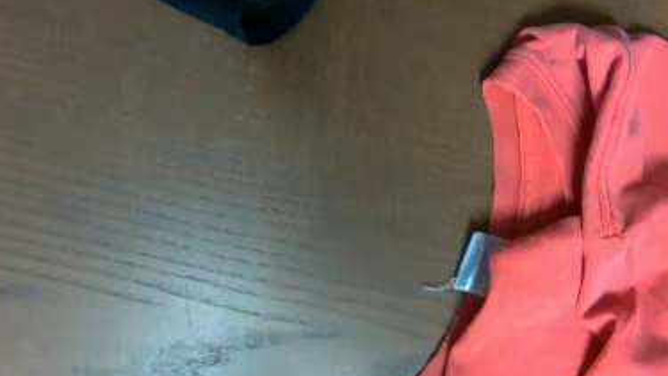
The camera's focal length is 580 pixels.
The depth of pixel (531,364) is 29.2 cm.
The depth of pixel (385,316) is 29.1 cm.
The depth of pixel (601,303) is 29.0 cm.
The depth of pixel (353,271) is 28.7 cm.
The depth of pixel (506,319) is 28.0 cm.
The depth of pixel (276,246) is 28.3 cm.
